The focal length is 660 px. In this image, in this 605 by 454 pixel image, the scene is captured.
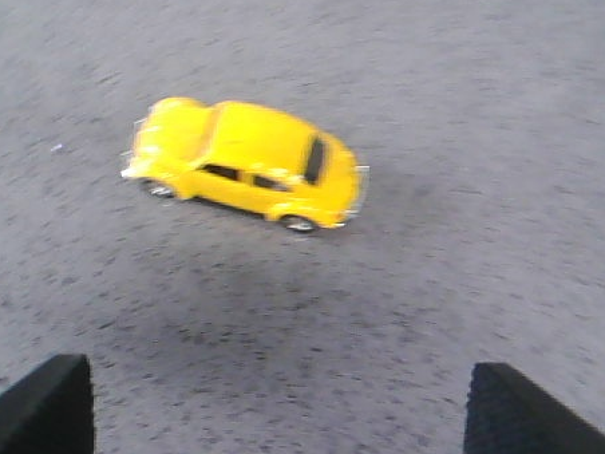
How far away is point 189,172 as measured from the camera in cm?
29.9

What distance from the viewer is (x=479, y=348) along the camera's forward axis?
0.293 meters

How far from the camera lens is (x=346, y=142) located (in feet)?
1.115

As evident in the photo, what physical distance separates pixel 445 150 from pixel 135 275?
166 mm

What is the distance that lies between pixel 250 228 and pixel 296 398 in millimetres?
84

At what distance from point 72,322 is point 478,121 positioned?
0.736 ft

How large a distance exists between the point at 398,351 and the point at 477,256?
0.203ft

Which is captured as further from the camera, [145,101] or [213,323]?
[145,101]

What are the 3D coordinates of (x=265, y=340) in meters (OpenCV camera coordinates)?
(-0.016, 0.050, 0.289)

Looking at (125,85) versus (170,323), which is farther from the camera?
(125,85)

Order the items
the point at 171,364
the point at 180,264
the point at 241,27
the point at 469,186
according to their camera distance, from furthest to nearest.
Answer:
the point at 241,27, the point at 469,186, the point at 180,264, the point at 171,364

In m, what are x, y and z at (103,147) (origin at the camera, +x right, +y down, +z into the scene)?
(-0.100, -0.040, 0.331)

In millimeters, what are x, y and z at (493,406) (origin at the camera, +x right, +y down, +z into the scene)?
(30, 28, 105)

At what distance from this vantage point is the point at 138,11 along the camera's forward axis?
0.372 meters

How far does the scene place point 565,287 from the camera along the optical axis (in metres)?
0.309

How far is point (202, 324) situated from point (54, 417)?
196 millimetres

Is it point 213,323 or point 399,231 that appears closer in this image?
point 213,323

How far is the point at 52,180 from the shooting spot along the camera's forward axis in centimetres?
32.0

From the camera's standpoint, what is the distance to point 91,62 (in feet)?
1.163

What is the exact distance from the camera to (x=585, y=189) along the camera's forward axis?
334 millimetres

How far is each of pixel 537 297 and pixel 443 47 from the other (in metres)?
0.149

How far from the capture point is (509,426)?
0.327ft

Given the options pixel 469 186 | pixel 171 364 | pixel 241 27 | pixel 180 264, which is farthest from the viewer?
pixel 241 27
